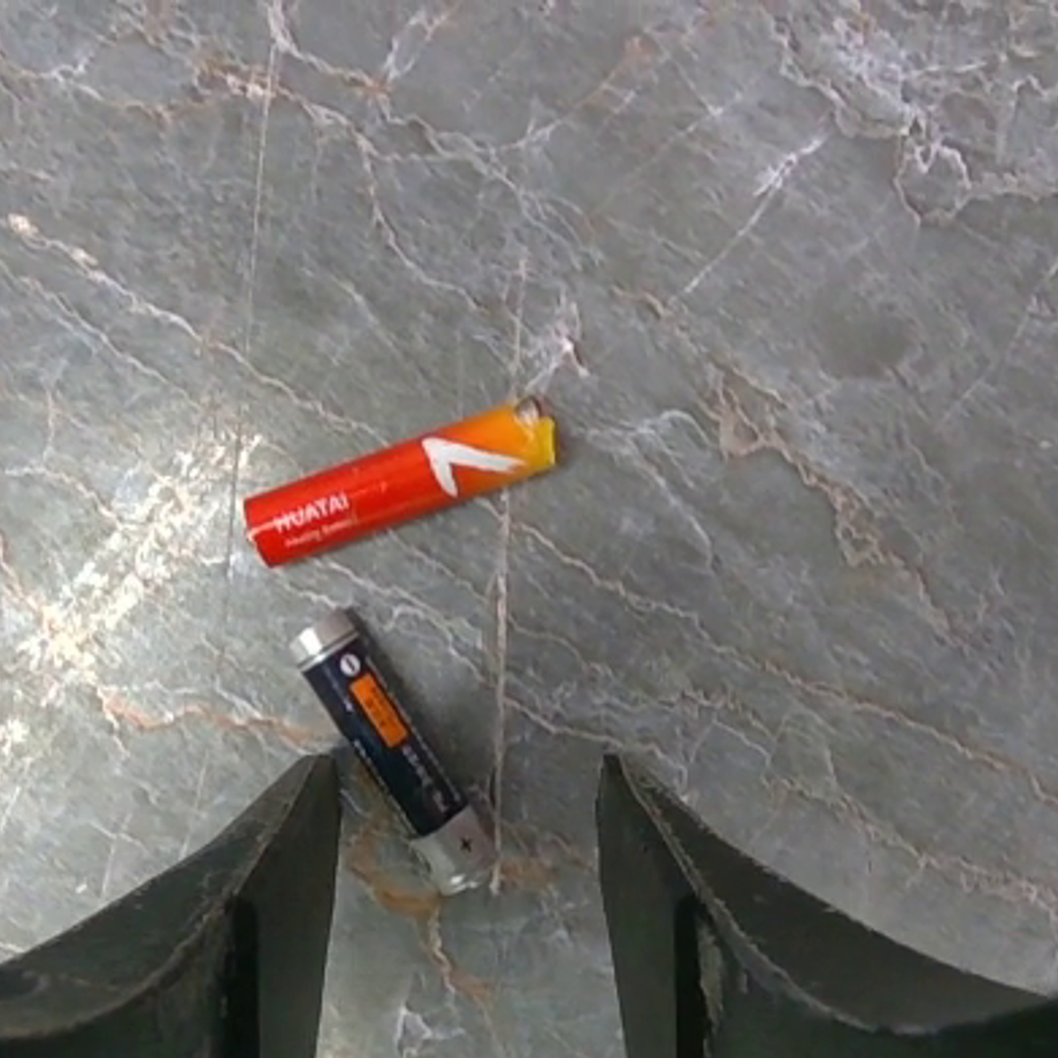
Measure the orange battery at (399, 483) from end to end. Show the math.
Physical size ≈ 4.3 cm
Edge pixels: (250, 538), (552, 427)
Size in pixels = √((552 - 250)² + (538 - 427)²) = 322 px
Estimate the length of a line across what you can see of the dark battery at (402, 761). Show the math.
Physical size ≈ 4.4 cm
Edge pixels: (315, 623), (480, 883)
Size in pixels = √((480 - 315)² + (883 - 623)²) = 308 px
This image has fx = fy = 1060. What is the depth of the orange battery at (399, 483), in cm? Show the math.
Depth = focal length · physical size / size in pixels = 1060 · 4.3 / 322 = 14.2 cm
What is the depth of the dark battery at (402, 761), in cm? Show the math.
Depth = focal length · physical size / size in pixels = 1060 · 4.4 / 308 = 15.1 cm
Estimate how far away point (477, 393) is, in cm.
15.0
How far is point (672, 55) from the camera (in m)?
0.15
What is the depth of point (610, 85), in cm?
14.7
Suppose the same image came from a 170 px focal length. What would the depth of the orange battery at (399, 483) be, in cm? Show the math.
Depth = focal length · physical size / size in pixels = 170 · 4.3 / 322 = 2.3 cm
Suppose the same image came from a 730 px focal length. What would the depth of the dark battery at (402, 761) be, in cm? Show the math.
Depth = focal length · physical size / size in pixels = 730 · 4.4 / 308 = 10.4 cm
